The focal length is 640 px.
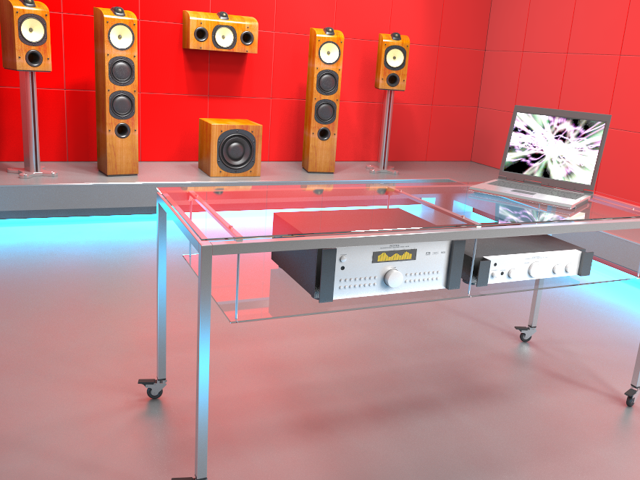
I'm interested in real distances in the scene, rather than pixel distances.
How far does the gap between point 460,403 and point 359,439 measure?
43 centimetres

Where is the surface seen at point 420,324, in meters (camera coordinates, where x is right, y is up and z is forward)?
(0.44, -0.37, 2.80)

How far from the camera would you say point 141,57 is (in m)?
4.57

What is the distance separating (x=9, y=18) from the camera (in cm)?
373

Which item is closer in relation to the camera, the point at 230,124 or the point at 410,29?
the point at 230,124

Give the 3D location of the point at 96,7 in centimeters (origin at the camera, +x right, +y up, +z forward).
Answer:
(-139, 144, 400)

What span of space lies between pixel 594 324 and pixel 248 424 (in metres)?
1.77

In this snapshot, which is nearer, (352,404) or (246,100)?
(352,404)

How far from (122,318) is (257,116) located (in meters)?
2.72

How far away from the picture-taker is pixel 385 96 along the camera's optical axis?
4.92 meters

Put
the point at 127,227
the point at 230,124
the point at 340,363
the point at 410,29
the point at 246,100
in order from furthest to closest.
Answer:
1. the point at 410,29
2. the point at 246,100
3. the point at 230,124
4. the point at 127,227
5. the point at 340,363

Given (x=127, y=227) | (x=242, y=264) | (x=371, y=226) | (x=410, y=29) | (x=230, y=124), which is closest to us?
(x=371, y=226)

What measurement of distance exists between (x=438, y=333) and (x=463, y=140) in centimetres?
352

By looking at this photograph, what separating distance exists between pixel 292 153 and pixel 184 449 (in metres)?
3.65

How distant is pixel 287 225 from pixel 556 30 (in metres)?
4.16

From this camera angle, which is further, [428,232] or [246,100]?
[246,100]

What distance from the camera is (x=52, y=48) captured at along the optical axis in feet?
14.2

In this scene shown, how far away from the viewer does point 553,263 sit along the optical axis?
1.94 m

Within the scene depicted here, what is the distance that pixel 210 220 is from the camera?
158 centimetres

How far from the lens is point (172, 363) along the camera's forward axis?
232cm

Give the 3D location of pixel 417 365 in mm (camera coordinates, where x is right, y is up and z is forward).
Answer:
(368, -473, 2423)

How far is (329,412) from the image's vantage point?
2.06 meters

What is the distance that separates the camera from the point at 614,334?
2.83 m
